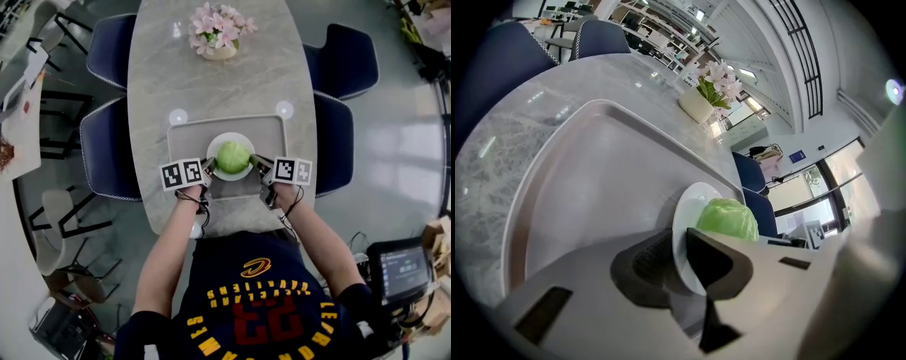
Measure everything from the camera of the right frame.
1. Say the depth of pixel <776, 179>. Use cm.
214 centimetres, roughly.
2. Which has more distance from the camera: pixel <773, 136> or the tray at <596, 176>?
Pixel <773, 136>, by depth.
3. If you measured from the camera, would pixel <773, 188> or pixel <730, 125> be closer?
It's pixel <773, 188>.
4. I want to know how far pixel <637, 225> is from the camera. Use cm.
About 10 centimetres from the camera.
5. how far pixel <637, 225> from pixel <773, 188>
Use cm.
Around 350 centimetres.
